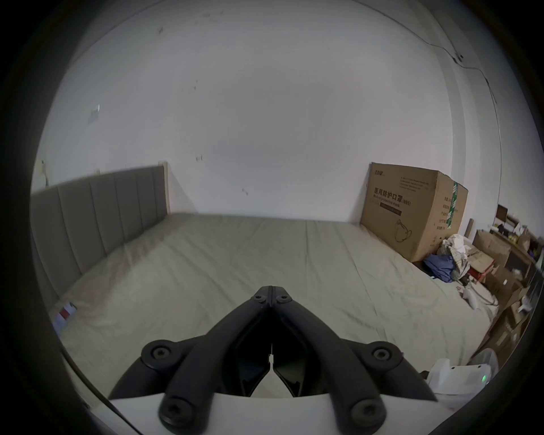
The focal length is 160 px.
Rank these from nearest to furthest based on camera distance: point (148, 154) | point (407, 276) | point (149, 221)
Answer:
point (407, 276) < point (149, 221) < point (148, 154)

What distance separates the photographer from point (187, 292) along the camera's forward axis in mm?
397

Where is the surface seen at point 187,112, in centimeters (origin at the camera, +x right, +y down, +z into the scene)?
(-59.3, -74.0, 85.6)

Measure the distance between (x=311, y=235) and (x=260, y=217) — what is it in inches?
15.19

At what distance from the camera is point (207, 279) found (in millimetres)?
464

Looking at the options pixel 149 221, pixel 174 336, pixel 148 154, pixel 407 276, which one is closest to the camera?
pixel 174 336

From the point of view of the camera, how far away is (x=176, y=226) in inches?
32.32

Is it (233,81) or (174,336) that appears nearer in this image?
(174,336)

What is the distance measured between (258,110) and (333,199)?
2.704ft

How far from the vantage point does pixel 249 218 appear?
106.5 cm

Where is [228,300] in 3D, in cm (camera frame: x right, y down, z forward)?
(-12.1, 22.9, 39.8)

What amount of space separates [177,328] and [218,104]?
1187mm

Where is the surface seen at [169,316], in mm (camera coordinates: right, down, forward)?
(-260, 250, 304)

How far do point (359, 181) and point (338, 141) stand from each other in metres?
0.348

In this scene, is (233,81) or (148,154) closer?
(233,81)

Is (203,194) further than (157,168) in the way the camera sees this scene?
Yes

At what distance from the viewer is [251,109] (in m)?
0.897

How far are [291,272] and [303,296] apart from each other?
11.9 cm

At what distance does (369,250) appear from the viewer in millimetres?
749

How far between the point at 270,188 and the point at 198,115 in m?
0.728

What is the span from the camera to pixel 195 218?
3.176ft

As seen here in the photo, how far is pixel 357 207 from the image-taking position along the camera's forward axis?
1174mm

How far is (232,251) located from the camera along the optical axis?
64.4 centimetres
